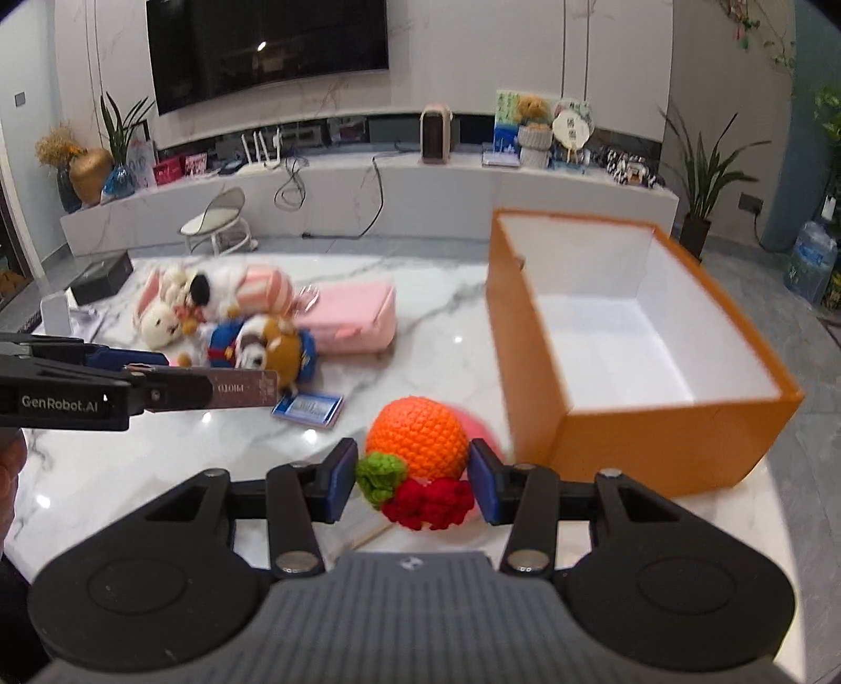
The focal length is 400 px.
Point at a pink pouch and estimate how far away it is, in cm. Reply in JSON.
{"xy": [358, 316], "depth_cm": 38.3}
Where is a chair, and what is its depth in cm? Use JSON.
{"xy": [218, 219], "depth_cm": 140.5}
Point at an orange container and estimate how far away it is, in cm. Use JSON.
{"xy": [657, 437], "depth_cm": 20.5}
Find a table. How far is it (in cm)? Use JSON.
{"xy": [447, 327], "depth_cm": 45.3}
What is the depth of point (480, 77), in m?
1.32
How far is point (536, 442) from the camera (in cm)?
24.5
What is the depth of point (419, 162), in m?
1.43
